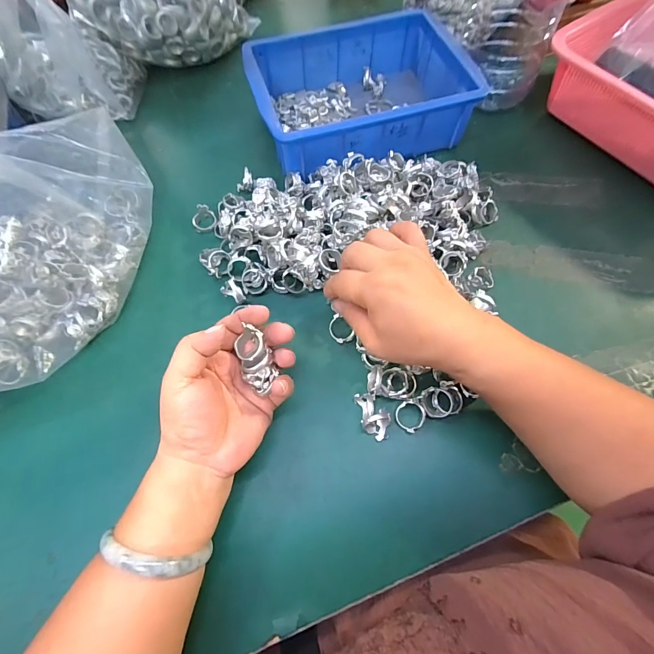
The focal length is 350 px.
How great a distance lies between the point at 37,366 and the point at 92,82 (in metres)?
0.343

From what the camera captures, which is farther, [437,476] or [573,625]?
[437,476]

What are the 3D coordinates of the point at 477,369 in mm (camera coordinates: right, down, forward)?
(99, 28, 234)

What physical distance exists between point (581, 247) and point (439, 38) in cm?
29.4

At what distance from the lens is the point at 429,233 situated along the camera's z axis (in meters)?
0.361

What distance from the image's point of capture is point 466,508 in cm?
28.2

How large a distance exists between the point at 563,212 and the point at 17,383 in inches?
22.37

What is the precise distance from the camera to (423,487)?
28.9 centimetres

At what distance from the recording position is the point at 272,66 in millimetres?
441

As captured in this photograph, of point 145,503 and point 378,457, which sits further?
point 378,457

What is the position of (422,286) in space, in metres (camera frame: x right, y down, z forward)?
(0.066, -0.028, 0.244)

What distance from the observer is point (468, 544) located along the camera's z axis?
270mm

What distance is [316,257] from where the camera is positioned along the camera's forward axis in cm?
32.5

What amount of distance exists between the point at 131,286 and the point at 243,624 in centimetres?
31.0

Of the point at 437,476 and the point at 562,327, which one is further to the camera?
the point at 562,327

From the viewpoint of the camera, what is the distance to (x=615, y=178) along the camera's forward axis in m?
0.413

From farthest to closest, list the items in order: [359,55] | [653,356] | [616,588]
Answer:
[359,55] → [653,356] → [616,588]

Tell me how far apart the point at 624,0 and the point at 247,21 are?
48.7 cm

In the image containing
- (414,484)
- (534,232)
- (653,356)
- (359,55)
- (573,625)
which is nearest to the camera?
(573,625)

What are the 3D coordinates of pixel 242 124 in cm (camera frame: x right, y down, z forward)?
(-11.4, -27.2, 47.6)

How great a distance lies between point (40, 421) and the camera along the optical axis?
0.313 metres

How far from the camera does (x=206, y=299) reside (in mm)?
356

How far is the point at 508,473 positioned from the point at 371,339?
165 millimetres
